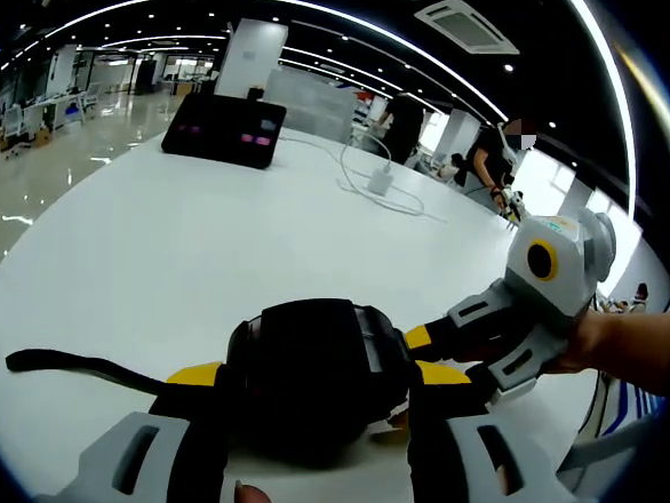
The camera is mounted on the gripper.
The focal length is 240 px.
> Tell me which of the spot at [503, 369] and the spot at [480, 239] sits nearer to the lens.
spot at [503, 369]
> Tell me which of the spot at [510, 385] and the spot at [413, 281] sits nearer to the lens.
spot at [510, 385]
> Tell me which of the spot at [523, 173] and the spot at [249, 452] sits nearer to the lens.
spot at [249, 452]
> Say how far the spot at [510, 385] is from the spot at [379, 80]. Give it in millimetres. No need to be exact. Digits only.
7049
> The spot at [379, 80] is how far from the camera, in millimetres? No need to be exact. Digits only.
5258
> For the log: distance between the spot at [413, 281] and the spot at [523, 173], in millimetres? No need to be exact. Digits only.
6539
